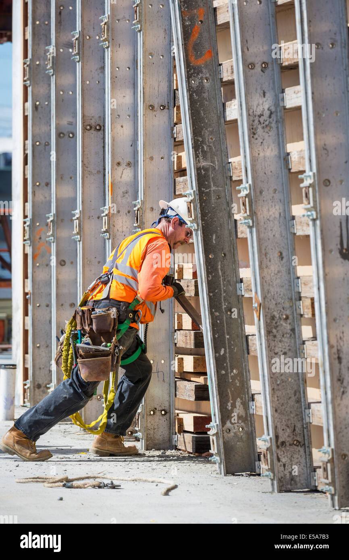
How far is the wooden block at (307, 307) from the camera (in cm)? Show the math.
Edge pixels: (307, 297), (308, 317)
Real size ≈ 13.8 cm
Apparent size = √((308 − 307)² + (317 − 297)²) = 20 px
Focal length ≈ 1450 px
Distance from the camera = focal length × real size / apparent size = 1450 × 13.8 / 20 = 1000.5 cm
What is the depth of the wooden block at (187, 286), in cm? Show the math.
Edge pixels: (177, 281), (197, 281)
Real size ≈ 19.0 cm
Apparent size = 197 − 177 = 20 px
Distance from the camera = focal length × real size / apparent size = 1450 × 19.0 / 20 = 1377.5 cm
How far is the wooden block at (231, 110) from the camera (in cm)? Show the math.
Edge pixels: (232, 99), (233, 120)
Real size ≈ 16.7 cm
Apparent size = √((233 − 232)² + (120 − 99)²) = 21 px
Distance from the camera = focal length × real size / apparent size = 1450 × 16.7 / 21 = 1153.1 cm
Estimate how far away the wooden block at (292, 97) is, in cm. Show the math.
Edge pixels: (292, 86), (292, 108)
Real size ≈ 14.7 cm
Apparent size = 108 − 86 = 22 px
Distance from the camera = focal length × real size / apparent size = 1450 × 14.7 / 22 = 968.9 cm
